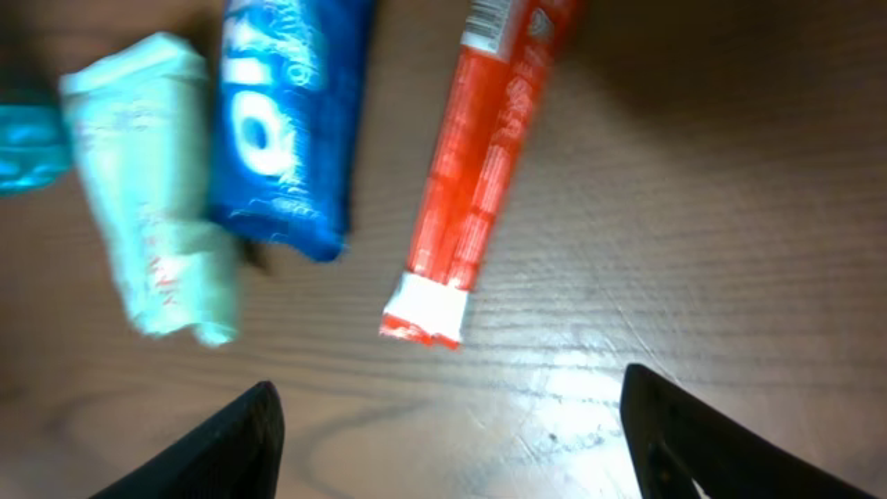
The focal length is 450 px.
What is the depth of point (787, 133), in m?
0.132
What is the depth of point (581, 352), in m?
0.172
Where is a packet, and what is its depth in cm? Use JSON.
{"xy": [136, 96], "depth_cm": 17.7}
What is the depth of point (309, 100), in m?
0.152
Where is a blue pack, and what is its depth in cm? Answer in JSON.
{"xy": [294, 42], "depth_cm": 14.2}
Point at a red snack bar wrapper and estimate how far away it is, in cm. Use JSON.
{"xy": [516, 29], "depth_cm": 14.5}
